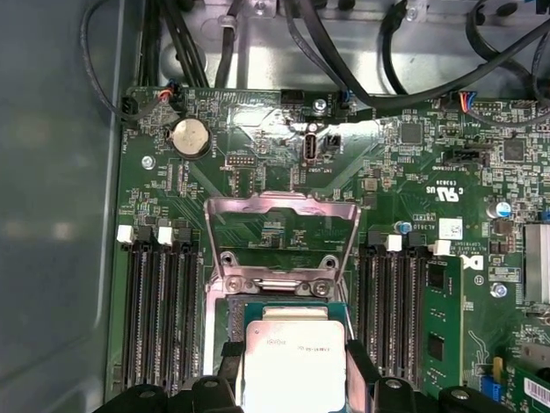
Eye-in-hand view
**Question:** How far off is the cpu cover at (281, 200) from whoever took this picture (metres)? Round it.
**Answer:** Around 0.19 metres.

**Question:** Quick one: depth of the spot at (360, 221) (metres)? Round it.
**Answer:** I'd say 0.19 metres.

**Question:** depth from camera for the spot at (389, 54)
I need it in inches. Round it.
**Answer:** Maybe 8 inches.

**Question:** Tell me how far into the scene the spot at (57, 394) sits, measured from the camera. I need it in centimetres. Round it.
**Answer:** Somewhere near 15 centimetres.

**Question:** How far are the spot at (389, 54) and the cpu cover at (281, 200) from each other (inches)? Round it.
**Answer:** It comes to 4 inches.

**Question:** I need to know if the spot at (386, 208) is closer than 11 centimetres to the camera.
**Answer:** no

